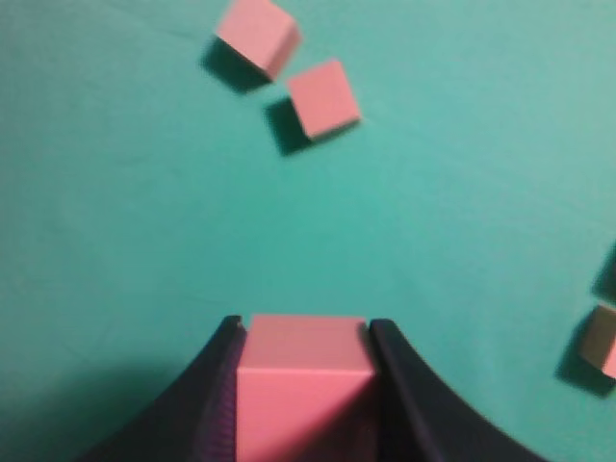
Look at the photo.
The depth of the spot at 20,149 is 11.5 inches.
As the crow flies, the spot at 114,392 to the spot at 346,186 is 7.7 inches.
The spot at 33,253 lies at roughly 11.7 inches from the camera.
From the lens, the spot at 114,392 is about 11.7 inches away.
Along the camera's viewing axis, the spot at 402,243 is 10.7 inches out.
